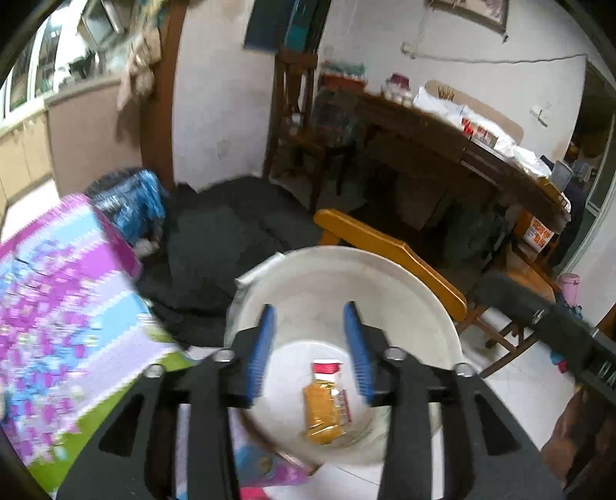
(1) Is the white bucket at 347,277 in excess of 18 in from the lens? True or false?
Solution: false
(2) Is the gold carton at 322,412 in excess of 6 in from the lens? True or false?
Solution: true
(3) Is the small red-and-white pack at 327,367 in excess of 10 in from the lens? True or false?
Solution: true
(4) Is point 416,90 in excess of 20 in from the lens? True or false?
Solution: true
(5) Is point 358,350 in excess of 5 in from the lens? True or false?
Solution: false
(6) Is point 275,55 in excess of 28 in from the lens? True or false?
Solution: true
